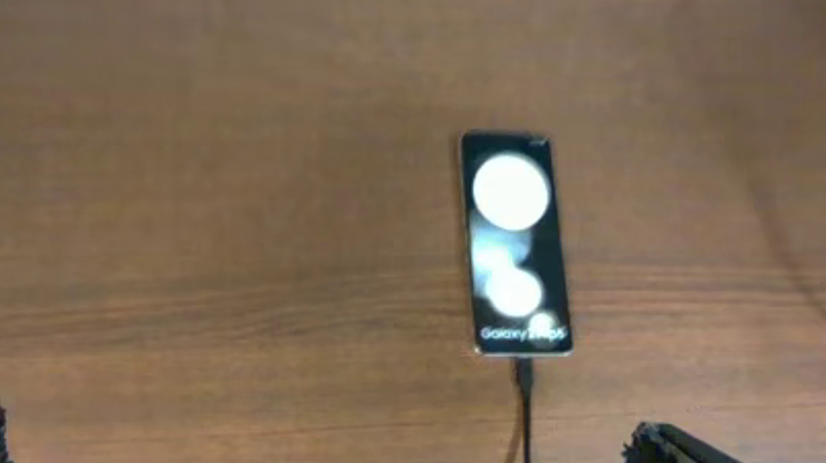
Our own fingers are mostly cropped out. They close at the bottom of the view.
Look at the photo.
In the direction the gripper is pointing, how far off is the phone @ x=507, y=173? (in metres) A rough figure will do. -> Looks like 0.39 meters.
How far must the arm move sideways so the gripper is aligned with the phone @ x=507, y=173? (in metres) A rough figure will do. -> Best guess: 0.13 meters to the right.
